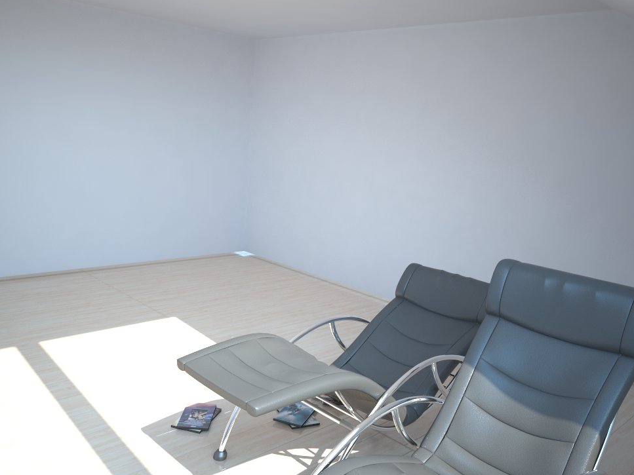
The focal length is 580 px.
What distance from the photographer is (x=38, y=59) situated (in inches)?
234

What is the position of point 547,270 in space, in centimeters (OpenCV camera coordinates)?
(109, 16, 276)

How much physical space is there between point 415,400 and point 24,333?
352 centimetres

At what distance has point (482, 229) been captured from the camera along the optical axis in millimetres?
5579

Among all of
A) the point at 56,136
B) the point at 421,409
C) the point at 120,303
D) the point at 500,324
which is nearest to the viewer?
the point at 500,324

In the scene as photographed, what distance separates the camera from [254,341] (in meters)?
3.03

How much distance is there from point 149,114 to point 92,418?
4.31 m

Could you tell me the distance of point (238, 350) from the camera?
2.91 meters

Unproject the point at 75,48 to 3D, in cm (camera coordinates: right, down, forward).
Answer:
(-258, -201, 619)

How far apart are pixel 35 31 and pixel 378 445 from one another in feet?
17.2

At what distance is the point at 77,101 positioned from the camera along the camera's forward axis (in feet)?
20.7

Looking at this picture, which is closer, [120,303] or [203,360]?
[203,360]

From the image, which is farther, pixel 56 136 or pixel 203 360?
pixel 56 136

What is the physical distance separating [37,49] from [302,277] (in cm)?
384

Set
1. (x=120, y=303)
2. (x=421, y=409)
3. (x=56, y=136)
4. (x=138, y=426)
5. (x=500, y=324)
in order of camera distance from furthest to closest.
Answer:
(x=56, y=136), (x=120, y=303), (x=138, y=426), (x=421, y=409), (x=500, y=324)

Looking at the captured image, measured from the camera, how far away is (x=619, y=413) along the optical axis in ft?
13.7

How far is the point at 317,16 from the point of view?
5.83 m

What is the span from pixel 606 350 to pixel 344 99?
4785 millimetres

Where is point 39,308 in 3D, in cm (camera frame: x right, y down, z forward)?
(-255, 66, 534)

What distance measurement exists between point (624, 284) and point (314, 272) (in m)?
3.61

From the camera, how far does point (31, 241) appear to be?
20.4 feet

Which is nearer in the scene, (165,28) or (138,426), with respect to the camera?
(138,426)

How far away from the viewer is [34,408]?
3564 millimetres
